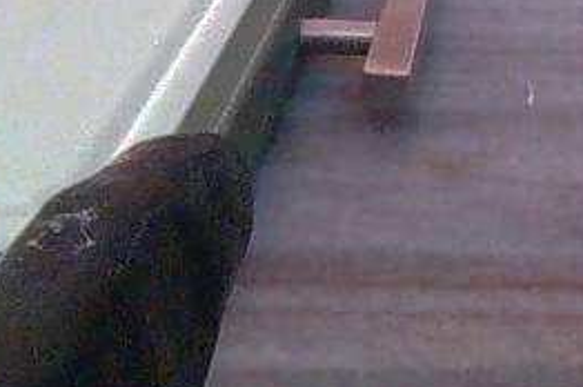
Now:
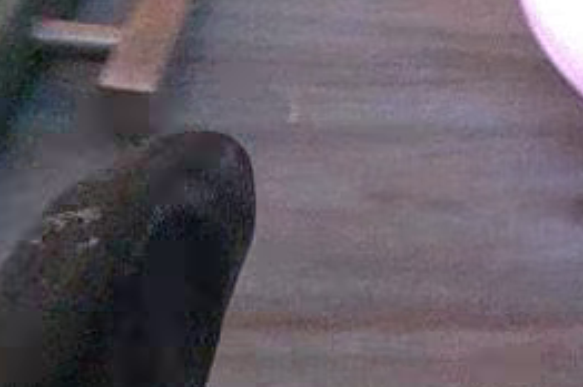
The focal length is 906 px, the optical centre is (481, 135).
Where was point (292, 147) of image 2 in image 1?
[532, 127]
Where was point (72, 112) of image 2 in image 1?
[339, 98]
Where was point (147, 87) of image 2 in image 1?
[406, 73]
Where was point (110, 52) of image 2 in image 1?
[369, 44]
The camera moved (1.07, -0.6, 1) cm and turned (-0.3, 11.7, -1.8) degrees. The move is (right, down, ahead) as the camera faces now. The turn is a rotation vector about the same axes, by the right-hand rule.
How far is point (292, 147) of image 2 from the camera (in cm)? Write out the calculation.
Same point in image 1: (532, 127)
Lens distortion: small
Corrected for the turn = (532, 127) rotated by (0.3, -11.7, 1.8) degrees = (346, 121)
Disparity in x = 346 − 292 = 54 px
Pixels from centre = 346 − 481 = -135 px
Depth = (focal length × move right − pixels from centre × move ahead) / disparity = (906 × 1.07 − (-135) × 1) / 54 = (969.42 − (-135)) / 54 = 1104.42 / 54 = 20.5 cm
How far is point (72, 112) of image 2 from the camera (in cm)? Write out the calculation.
Same point in image 1: (339, 98)
Lens distortion: small
Corrected for the turn = (339, 98) rotated by (0.3, -11.7, 1.8) degrees = (142, 83)
Disparity in x = 142 − 72 = 70 px
Pixels from centre = 142 − 481 = -339 px
Depth = (focal length × move right − pixels from centre × move ahead) / disparity = (906 × 1.07 − (-339) × 1) / 70 = (969.42 − (-339)) / 70 = 1308.42 / 70 = 18.7 cm
